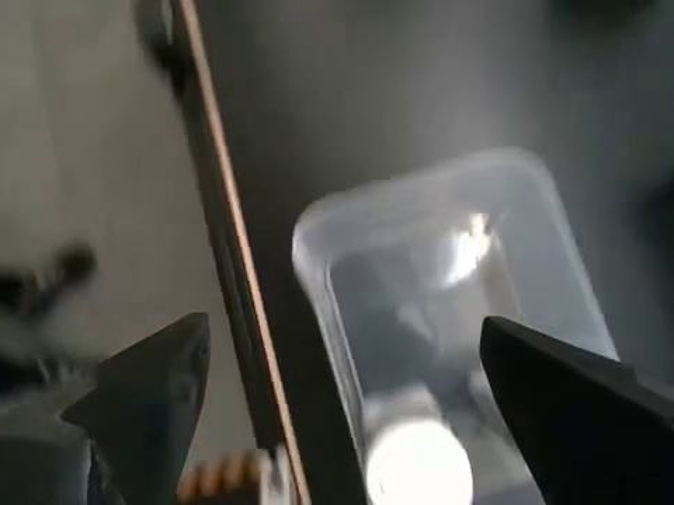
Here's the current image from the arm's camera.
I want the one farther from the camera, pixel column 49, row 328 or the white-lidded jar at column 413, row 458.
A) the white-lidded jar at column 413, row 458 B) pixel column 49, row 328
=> B)
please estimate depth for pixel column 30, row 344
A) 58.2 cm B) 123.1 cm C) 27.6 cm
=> B)
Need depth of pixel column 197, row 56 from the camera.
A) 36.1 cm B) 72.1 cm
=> A)
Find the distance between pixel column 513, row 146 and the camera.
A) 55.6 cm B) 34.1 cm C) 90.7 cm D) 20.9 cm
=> B)
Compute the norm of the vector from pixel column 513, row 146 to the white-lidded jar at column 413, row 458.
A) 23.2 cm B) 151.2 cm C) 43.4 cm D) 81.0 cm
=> A)
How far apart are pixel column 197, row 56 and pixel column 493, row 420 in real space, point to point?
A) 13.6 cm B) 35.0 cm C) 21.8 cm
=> B)
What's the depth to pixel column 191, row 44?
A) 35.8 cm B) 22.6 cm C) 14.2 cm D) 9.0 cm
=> A)
